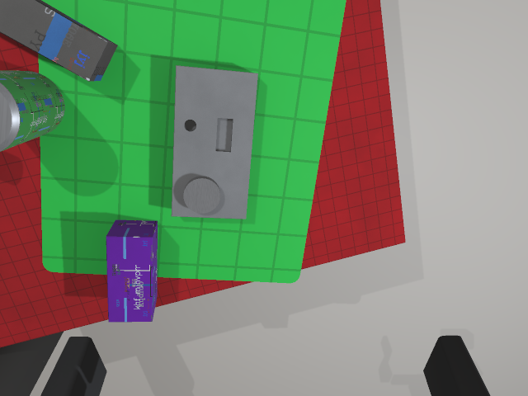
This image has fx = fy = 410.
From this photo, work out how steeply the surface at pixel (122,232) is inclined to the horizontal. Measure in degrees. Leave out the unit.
90
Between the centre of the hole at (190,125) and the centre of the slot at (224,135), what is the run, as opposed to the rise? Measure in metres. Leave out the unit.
0.04
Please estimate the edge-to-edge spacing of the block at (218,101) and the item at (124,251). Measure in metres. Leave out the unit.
0.02
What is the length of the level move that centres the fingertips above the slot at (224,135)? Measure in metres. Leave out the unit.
0.02
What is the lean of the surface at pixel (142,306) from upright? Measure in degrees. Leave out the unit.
90
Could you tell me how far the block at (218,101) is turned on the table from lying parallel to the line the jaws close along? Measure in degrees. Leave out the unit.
85
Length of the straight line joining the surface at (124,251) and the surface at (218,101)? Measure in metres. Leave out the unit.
0.19
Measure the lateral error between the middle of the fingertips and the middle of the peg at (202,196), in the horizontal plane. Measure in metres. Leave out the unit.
0.05
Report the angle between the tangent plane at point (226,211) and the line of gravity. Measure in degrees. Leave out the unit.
90
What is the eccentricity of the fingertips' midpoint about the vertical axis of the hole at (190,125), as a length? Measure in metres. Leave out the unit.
0.04
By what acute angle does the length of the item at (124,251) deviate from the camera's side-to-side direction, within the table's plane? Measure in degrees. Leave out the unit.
85
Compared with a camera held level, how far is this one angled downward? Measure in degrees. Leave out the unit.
71
